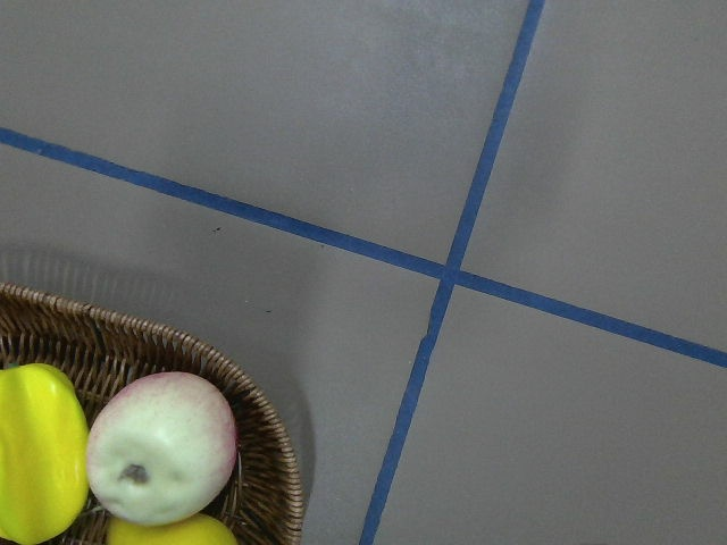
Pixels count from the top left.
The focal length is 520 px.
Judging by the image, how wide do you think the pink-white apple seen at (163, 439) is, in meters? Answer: The pink-white apple seen at (163, 439): about 0.076m.
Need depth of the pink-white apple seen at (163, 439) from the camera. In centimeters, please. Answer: Estimated at 27.2cm.
